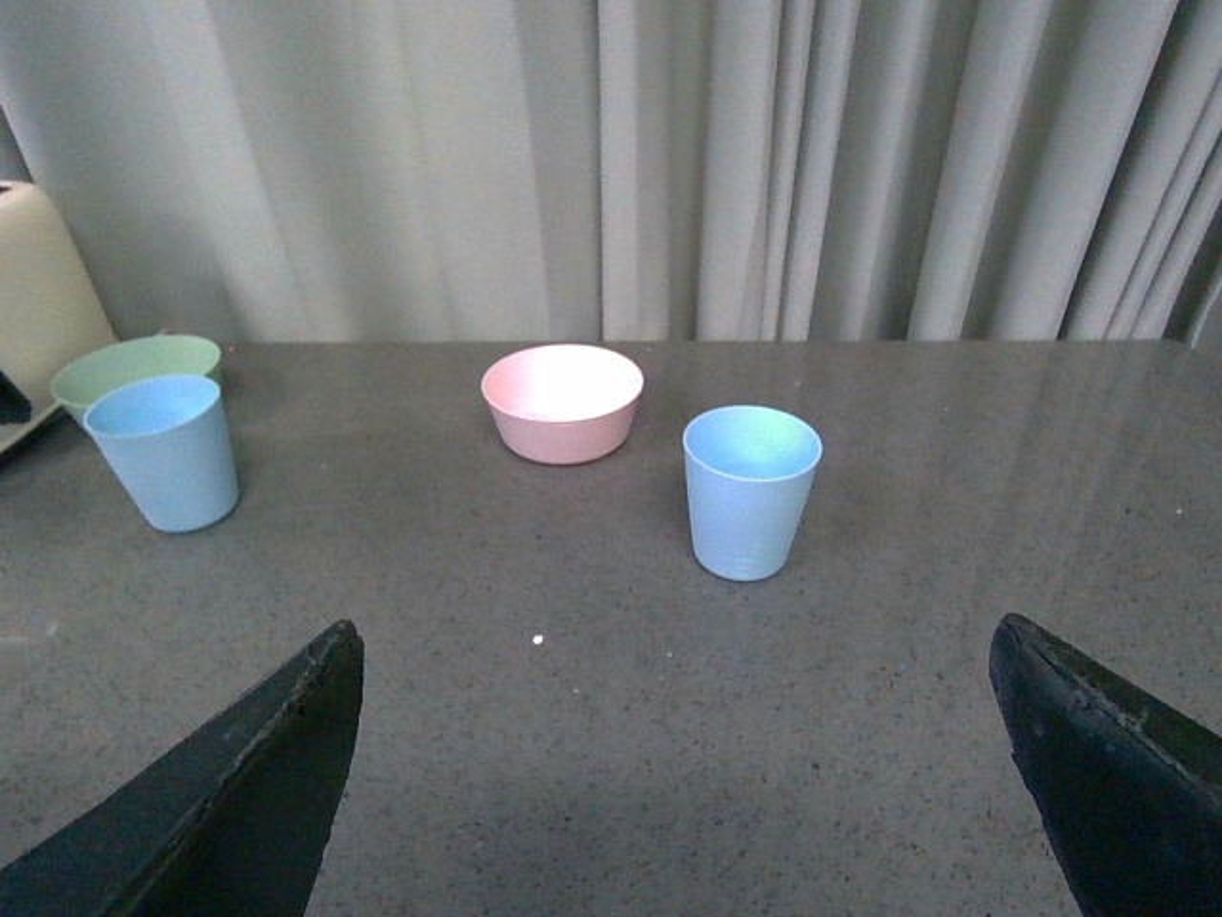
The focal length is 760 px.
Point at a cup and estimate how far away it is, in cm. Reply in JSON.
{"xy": [753, 457], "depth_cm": 47.3}
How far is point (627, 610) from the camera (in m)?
0.439
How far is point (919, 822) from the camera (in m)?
0.326
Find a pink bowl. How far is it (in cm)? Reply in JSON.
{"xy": [562, 400], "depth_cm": 63.9}
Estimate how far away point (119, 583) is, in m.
0.457
